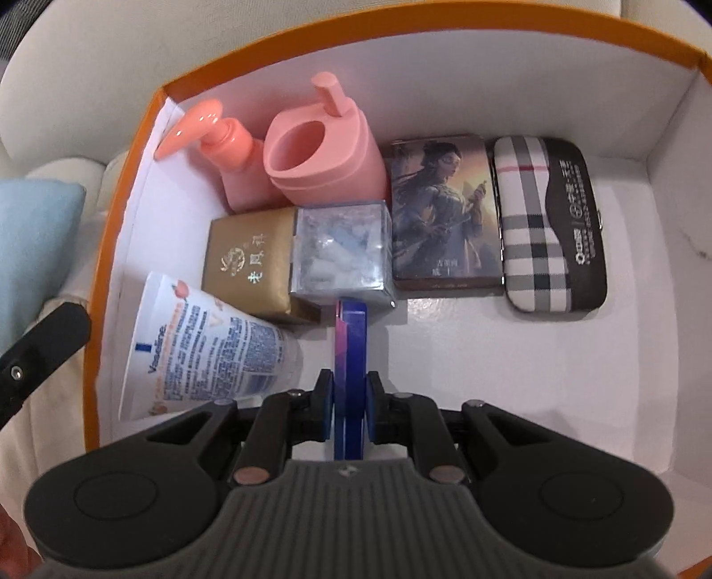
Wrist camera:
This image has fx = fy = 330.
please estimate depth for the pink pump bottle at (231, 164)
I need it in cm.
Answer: Depth: 15 cm.
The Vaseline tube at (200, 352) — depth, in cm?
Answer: Roughly 12 cm.
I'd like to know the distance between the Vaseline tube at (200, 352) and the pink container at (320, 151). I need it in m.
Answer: Around 0.09 m.
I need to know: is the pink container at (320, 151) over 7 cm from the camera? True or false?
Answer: True
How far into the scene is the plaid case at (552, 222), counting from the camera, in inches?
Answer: The camera is 6 in from the plaid case at (552, 222).
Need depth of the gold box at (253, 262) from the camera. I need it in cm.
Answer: That's 16 cm.
